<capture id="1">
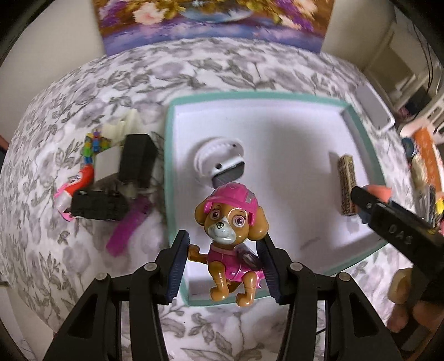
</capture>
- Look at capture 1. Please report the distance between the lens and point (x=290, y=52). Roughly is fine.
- I'd say 28 cm.
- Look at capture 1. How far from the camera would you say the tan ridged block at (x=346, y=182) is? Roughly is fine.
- Depth: 17 cm.
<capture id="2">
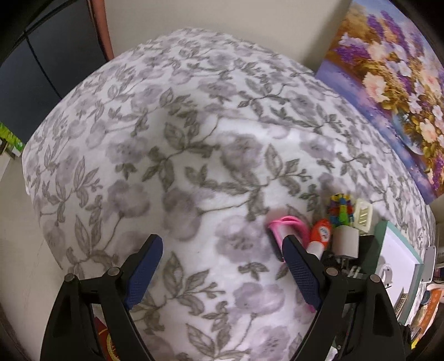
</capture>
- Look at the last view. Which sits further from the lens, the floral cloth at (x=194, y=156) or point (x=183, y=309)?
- The more distant is the floral cloth at (x=194, y=156).
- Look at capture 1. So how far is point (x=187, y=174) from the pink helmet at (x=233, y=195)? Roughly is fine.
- Around 10 cm.
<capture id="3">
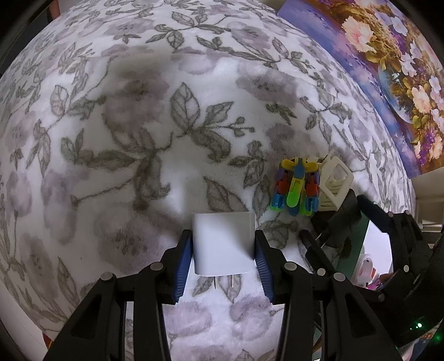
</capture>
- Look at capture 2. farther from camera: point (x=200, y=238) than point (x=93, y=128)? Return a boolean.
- false
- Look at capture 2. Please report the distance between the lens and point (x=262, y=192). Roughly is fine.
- I'd estimate 21 cm.
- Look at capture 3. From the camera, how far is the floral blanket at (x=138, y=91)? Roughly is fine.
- Somewhere near 12 cm.
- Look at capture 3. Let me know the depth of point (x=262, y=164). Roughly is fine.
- That's 14 cm.
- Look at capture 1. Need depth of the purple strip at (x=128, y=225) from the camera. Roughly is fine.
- 16 cm or so.
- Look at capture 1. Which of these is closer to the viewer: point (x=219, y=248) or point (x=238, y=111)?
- Point (x=219, y=248) is closer to the camera.
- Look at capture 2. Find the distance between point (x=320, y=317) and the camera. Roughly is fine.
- 4 cm from the camera.
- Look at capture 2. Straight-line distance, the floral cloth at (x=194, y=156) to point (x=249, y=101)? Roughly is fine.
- Roughly 14 cm.
